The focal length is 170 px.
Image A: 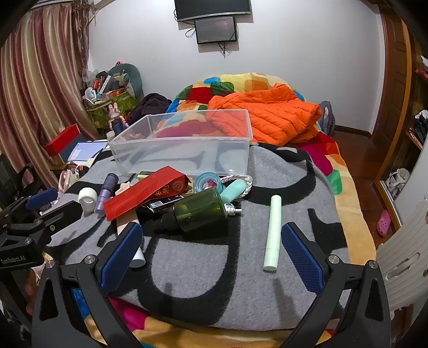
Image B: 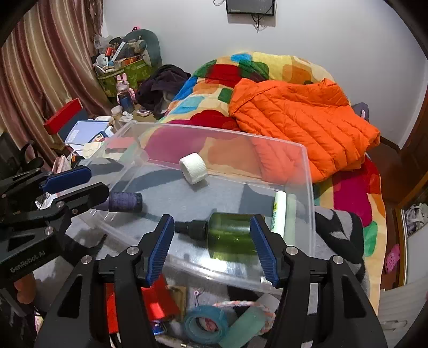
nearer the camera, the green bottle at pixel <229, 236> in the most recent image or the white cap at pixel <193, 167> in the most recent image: green bottle
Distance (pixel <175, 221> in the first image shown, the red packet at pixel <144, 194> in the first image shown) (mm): 61
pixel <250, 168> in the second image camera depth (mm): 220
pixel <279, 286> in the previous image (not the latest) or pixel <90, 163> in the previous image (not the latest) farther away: pixel <90, 163> in the previous image (not the latest)
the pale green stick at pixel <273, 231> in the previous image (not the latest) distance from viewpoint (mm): 175
